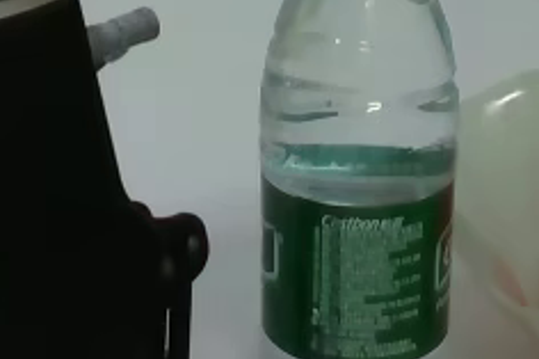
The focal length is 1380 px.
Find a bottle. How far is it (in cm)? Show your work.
Location: (359, 97)
Endpoints: (261, 146), (455, 146)
Apparent size = 455 − 261 = 194 px
Physical size ≈ 5.7 cm
Depth = focal length × physical size / apparent size = 1380 × 5.7 / 194 = 40.5 cm
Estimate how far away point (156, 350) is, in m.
0.364
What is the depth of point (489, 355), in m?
0.472
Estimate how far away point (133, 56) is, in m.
0.757
